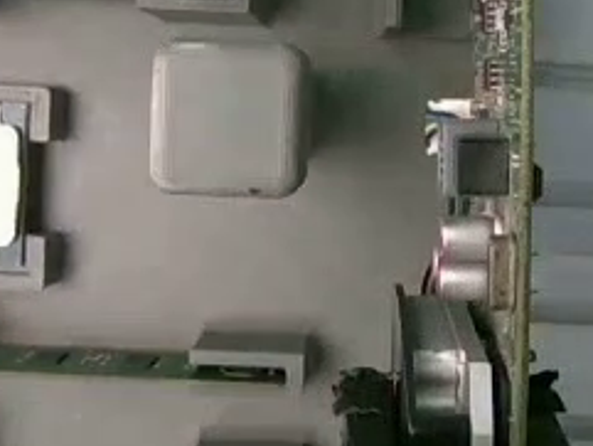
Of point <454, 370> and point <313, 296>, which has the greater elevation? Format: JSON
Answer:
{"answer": "point <454, 370>"}
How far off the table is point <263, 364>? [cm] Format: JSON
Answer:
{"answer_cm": 2.8}
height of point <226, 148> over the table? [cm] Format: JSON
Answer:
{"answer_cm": 14.6}
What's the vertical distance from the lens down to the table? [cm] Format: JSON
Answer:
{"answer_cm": 32.6}
